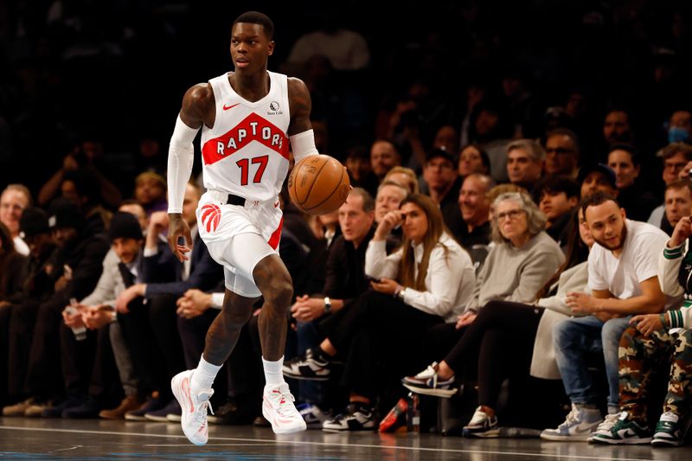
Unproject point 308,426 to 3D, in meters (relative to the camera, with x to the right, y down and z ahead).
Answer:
(-0.26, 1.33, 13.52)

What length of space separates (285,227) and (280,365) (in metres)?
4.71

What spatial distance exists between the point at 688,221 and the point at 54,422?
5702 millimetres

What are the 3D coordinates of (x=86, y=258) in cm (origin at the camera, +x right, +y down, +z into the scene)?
(-214, 23, 1647)

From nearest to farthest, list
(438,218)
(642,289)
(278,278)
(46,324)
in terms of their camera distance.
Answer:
1. (278,278)
2. (642,289)
3. (438,218)
4. (46,324)

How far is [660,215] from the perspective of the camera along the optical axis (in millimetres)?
13054

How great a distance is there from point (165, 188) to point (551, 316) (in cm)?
662

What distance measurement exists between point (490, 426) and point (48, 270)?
613cm

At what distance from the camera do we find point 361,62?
845 inches

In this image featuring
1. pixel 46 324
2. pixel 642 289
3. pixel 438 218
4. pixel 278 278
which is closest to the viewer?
pixel 278 278

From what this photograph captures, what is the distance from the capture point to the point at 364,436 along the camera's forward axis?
483 inches

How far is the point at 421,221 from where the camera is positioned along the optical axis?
13.5m

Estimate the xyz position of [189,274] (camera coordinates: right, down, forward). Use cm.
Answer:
(-119, 34, 1520)

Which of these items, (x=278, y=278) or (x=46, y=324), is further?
(x=46, y=324)

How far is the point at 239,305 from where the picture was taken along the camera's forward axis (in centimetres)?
1012

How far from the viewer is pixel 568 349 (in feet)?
38.5

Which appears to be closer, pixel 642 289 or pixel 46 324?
pixel 642 289

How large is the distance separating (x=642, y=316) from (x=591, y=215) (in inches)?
36.6

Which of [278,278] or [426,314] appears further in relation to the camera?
[426,314]

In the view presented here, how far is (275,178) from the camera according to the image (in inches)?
403

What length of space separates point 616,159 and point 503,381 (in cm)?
247

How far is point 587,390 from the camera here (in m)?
11.7

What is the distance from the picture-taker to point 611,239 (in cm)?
1164
